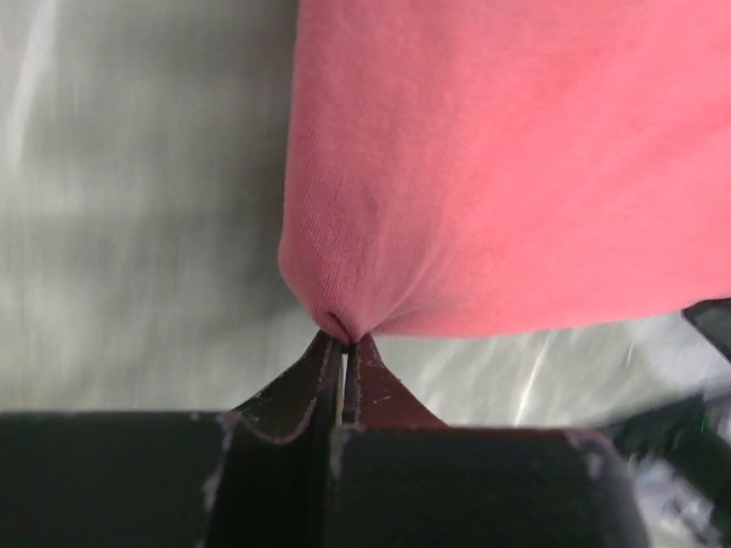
distance camera to pixel (33, 134) = 10.4 centimetres.
pixel (640, 400) depth value = 39.2 centimetres.
pixel (432, 89) z-depth = 13.6 centimetres.
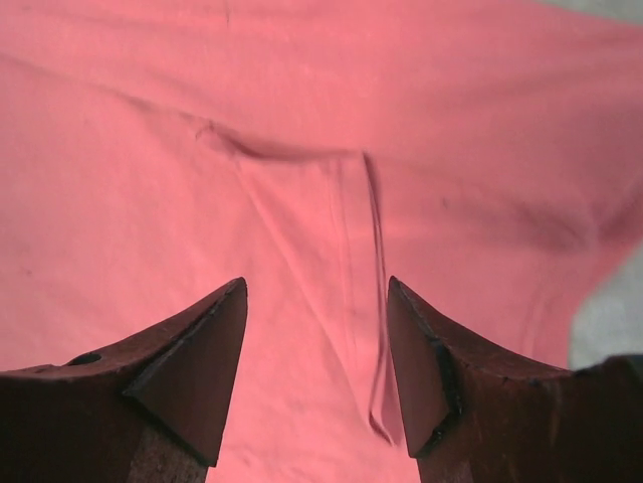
distance camera to pixel (333, 202) = 23.3 centimetres.
pixel (170, 276) depth value = 27.3 centimetres.
pixel (164, 354) z-depth = 7.9 centimetres.
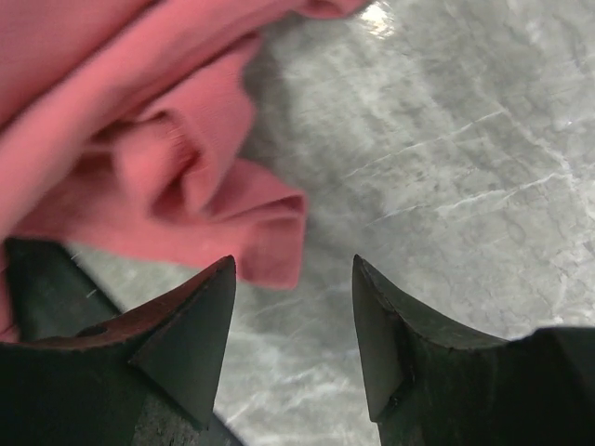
distance camera to pixel (213, 394) = 11.6 centimetres.
pixel (81, 278) depth value = 17.3 centimetres.
pixel (385, 61) z-depth = 13.2 centimetres.
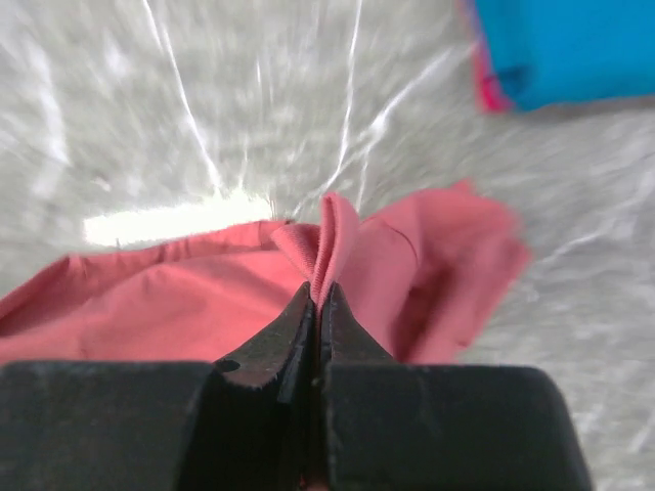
distance camera to pixel (576, 427) = 33.0 centimetres.
pixel (578, 41) depth value = 25.7 centimetres.
pixel (639, 113) z-depth = 31.9 centimetres.
